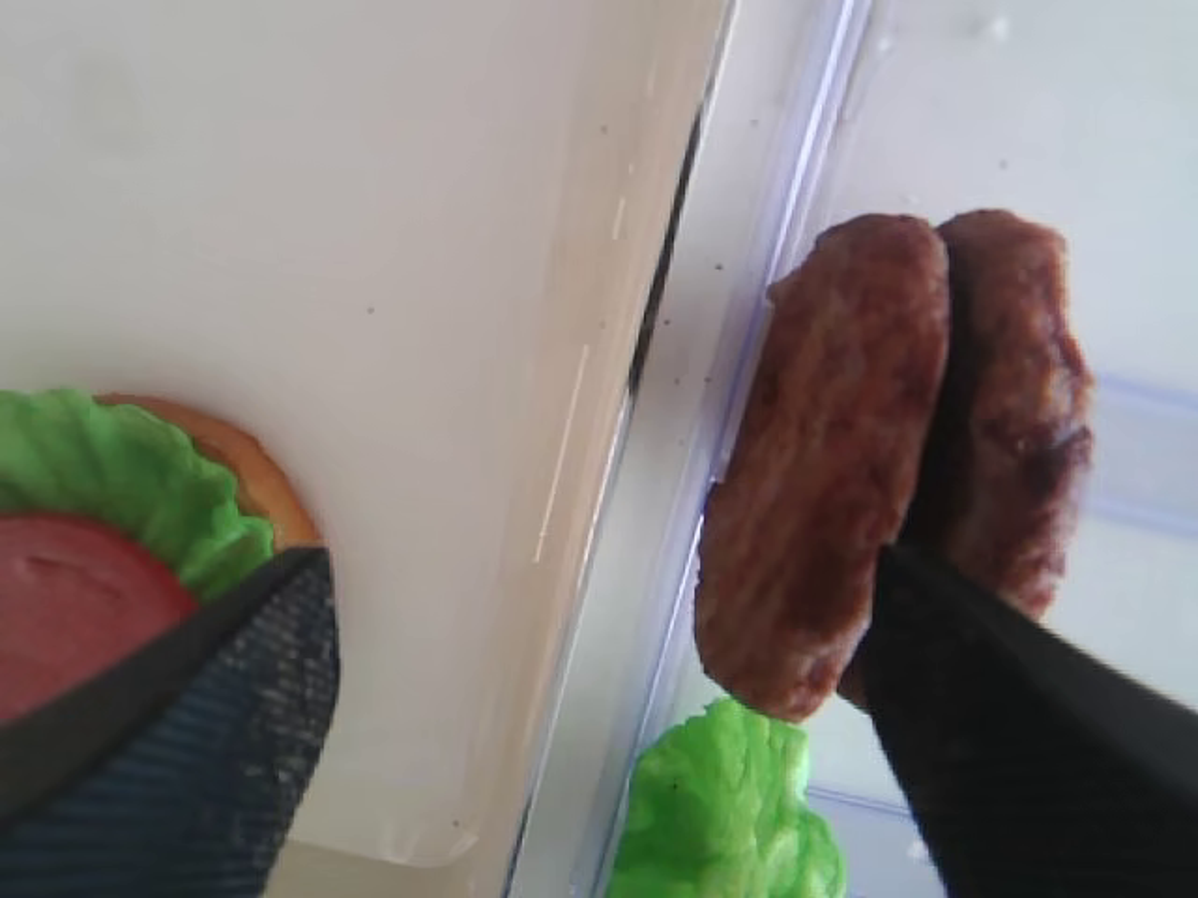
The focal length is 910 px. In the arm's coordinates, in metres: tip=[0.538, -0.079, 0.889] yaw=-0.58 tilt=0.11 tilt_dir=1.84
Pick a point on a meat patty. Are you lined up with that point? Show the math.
Meat patty: pixel (817, 487)
Spot straight below the gripper: (632, 397)
Gap right in the picture: about 0.030 m
Gap up in the picture: about 0.013 m (measured in the arm's xy plane; from this camera angle, the point appears below the landing spot)
Picture right, in the arm's axes = (cos(yaw), sin(yaw)) = (cos(-0.58), sin(-0.58)) = (0.836, -0.548)
Picture up, in the arm's axes = (-sin(yaw), cos(yaw)) = (0.548, 0.836)
Move = gap right * picture right + gap up * picture up = 0.030 * (0.836, -0.548) + 0.013 * (0.548, 0.836) = (0.032, -0.006) m
Goal = tip + move = (0.538, -0.079) + (0.032, -0.006) = (0.570, -0.085) m
Distance to move = sqrt(0.032^2 + (-0.006)^2) = 0.033 m
Lined up (within 0.02 m)? 0.033 >= 0.02, so no
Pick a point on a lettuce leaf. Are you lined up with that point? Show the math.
Lettuce leaf: pixel (118, 466)
Spot straight below the gripper: (632, 397)
Gap right in the picture: about -0.115 m
Gap up in the picture: about -0.014 m
Picture right, in the arm's axes = (cos(yaw), sin(yaw)) = (cos(-0.58), sin(-0.58)) = (0.836, -0.548)
Picture up, in the arm's axes = (-sin(yaw), cos(yaw)) = (0.548, 0.836)
Move = gap right * picture right + gap up * picture up = -0.115 * (0.836, -0.548) + (-0.014) * (0.548, 0.836) = (-0.104, 0.051) m
Goal = tip + move = (0.538, -0.079) + (-0.104, 0.051) = (0.434, -0.028) m
Distance to move = sqrt((-0.104)^2 + 0.051^2) = 0.116 m
Lined up (within 0.02 m)? 0.116 >= 0.02, so no
